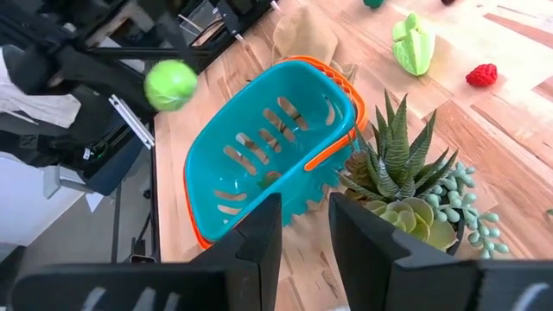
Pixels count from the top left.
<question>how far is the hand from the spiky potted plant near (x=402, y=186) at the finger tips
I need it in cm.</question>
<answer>13.5</answer>
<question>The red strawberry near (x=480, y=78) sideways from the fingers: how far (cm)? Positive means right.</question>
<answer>+19.7</answer>
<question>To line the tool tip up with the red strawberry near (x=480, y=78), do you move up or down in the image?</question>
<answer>up</answer>
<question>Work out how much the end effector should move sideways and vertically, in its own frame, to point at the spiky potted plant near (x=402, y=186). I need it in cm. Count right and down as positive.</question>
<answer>[+8.2, +4.2]</answer>
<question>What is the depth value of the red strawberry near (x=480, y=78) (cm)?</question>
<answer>29.0</answer>
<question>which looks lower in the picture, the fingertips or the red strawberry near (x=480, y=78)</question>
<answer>the fingertips</answer>
